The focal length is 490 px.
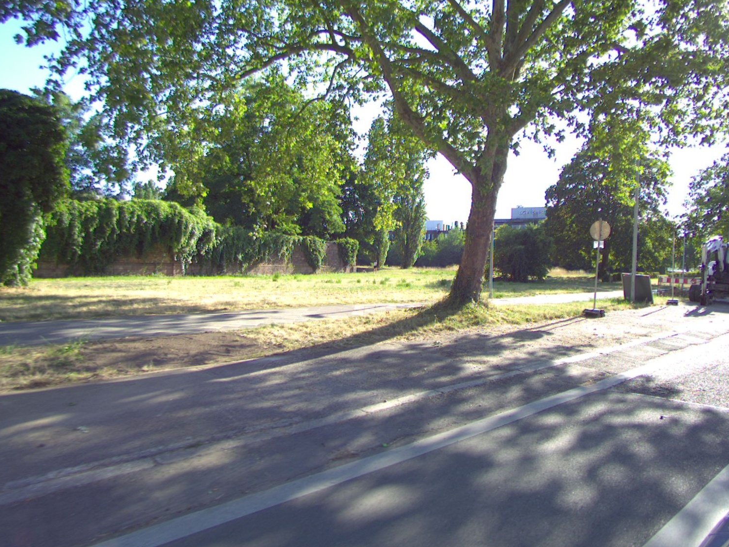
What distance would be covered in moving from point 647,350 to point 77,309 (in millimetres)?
12075

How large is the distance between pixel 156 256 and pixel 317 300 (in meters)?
19.9

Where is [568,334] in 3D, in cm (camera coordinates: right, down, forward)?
(450, 130, 1085)

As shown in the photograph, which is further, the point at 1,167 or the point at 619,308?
the point at 619,308

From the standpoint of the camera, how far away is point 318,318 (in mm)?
10788

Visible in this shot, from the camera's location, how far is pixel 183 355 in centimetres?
708

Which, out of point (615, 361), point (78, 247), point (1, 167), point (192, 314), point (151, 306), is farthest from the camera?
point (78, 247)

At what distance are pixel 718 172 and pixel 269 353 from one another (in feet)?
170

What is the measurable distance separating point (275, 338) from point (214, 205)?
36810 mm

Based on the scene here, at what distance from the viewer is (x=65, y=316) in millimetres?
10038

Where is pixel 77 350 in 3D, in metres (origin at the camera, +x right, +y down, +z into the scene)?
(-4.08, 1.05, 6.78)

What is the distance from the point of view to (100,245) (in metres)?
26.9

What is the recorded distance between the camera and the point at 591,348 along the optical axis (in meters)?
9.45

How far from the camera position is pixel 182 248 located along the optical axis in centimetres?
3129

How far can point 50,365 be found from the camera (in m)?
6.05

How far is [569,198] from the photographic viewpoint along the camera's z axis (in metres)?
49.4

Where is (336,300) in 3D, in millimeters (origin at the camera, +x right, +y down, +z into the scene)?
(-878, 835, 15342)

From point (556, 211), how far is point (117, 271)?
42201 mm

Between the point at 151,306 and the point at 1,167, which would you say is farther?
the point at 1,167

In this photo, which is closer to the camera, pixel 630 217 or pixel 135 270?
pixel 135 270

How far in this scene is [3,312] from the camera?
9958 millimetres

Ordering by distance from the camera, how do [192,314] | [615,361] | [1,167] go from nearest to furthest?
1. [615,361]
2. [192,314]
3. [1,167]

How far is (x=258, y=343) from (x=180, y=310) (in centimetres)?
447
